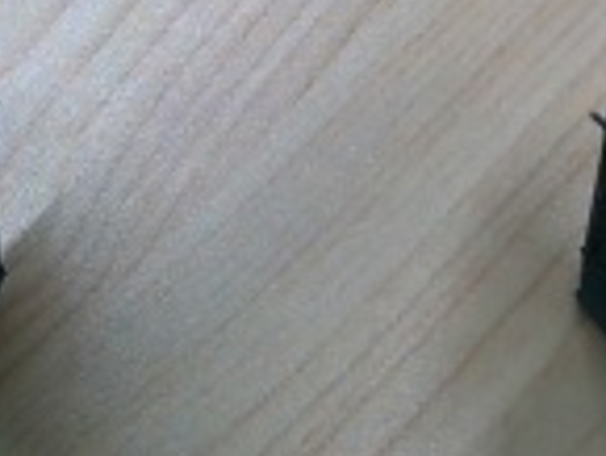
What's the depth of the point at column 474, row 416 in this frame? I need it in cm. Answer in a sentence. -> In this image, the depth of the point at column 474, row 416 is roughly 10.1 cm.
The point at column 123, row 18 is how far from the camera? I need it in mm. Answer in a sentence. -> Measured from the camera, the point at column 123, row 18 is 117 mm away.
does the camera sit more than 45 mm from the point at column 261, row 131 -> yes
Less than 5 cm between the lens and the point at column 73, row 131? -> no
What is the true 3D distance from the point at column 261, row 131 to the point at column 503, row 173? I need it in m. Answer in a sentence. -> In the real scene, the point at column 261, row 131 and the point at column 503, row 173 are separated by 0.030 m, point to point.
